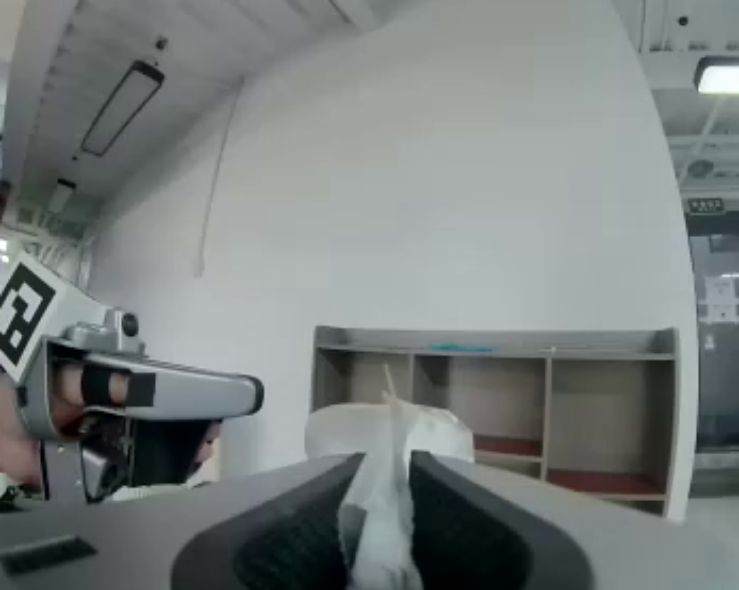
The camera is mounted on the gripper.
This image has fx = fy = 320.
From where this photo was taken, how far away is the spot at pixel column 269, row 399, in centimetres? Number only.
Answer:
118.6
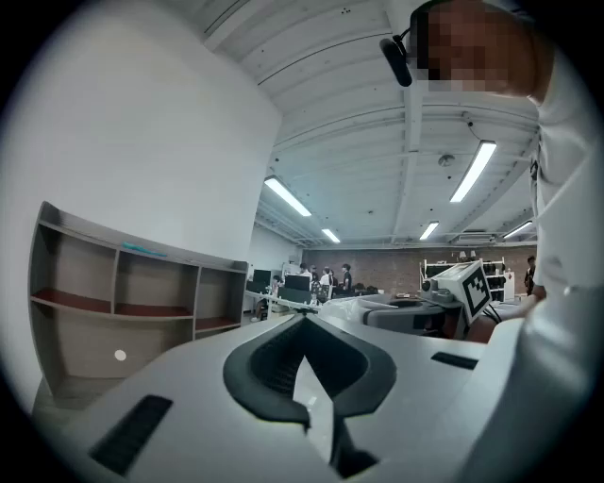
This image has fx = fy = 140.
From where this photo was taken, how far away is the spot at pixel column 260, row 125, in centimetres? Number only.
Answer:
101.8
